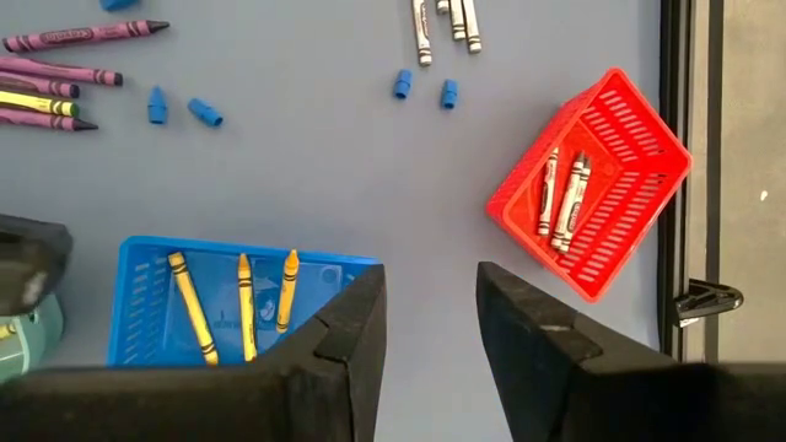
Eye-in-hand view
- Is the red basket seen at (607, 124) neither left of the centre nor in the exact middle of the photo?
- Yes
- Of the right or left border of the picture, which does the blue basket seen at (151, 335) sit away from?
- Right
